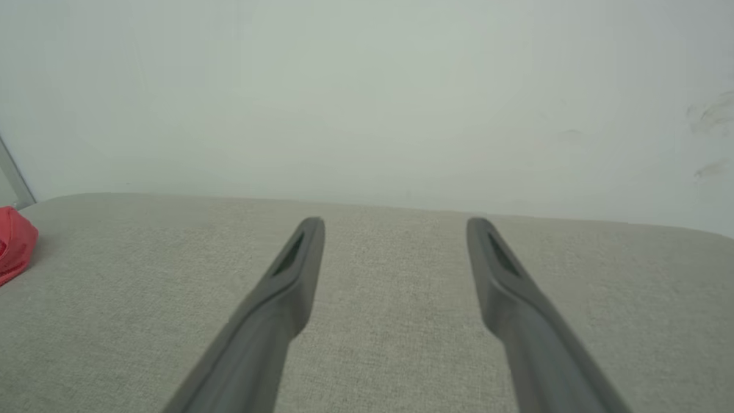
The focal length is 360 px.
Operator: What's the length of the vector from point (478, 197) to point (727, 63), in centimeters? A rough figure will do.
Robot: 40 centimeters
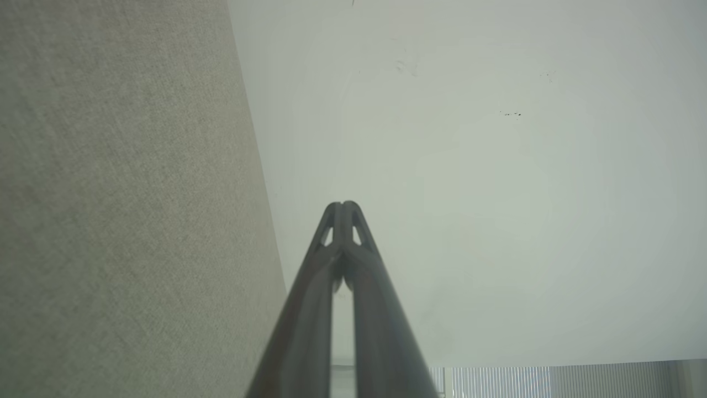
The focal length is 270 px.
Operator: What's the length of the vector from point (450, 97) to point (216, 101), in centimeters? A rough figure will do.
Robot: 46 centimeters
